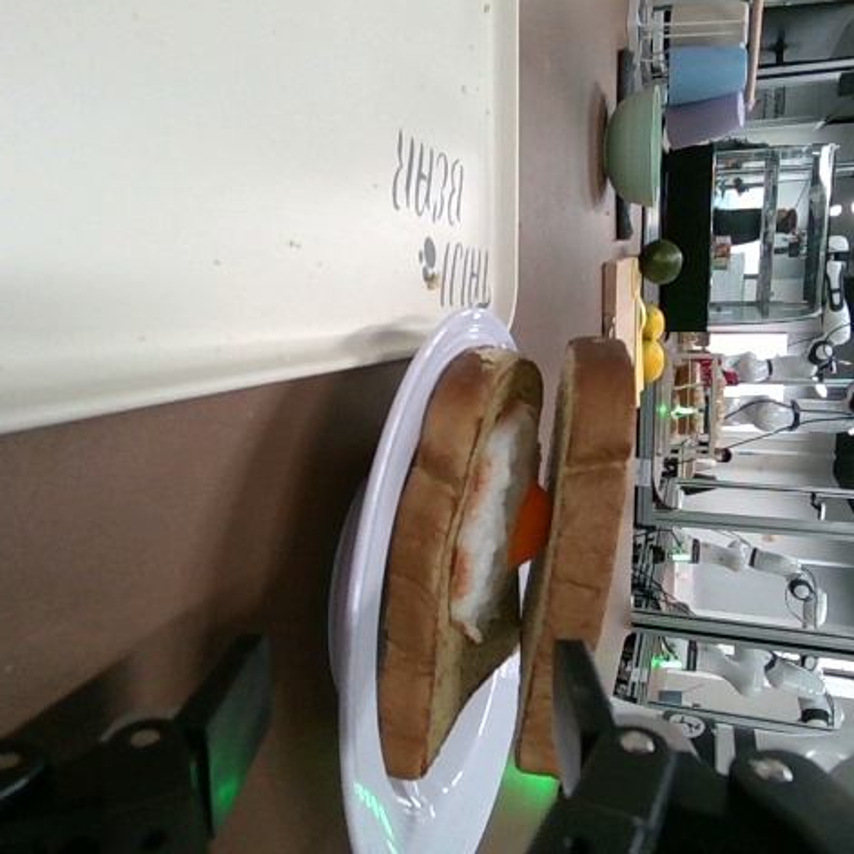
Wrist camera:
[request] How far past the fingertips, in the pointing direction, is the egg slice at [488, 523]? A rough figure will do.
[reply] 8 centimetres
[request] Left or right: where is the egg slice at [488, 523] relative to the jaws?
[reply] right
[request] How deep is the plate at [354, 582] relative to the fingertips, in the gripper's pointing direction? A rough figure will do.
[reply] 1 centimetre
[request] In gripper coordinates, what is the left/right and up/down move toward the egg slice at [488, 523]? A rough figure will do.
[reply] 2 centimetres right; 2 centimetres up
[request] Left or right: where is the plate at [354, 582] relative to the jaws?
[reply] left
